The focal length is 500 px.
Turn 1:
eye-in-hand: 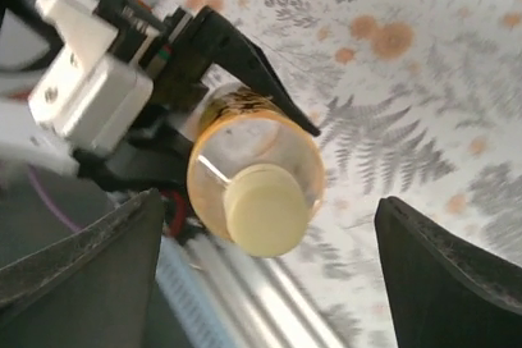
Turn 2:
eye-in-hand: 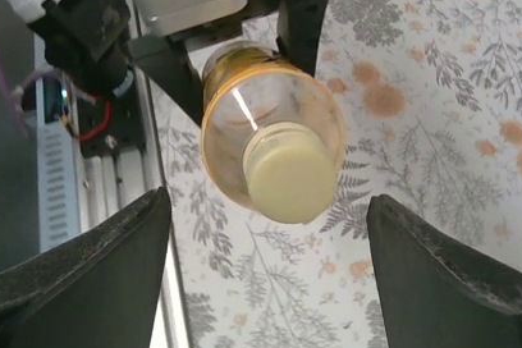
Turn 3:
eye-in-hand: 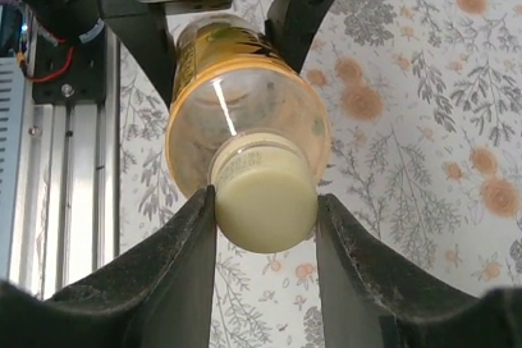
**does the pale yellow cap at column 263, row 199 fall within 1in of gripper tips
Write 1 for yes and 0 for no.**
1

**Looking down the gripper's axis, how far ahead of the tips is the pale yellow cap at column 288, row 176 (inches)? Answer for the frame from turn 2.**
0.6

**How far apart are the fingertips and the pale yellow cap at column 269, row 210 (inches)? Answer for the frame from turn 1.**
1.2

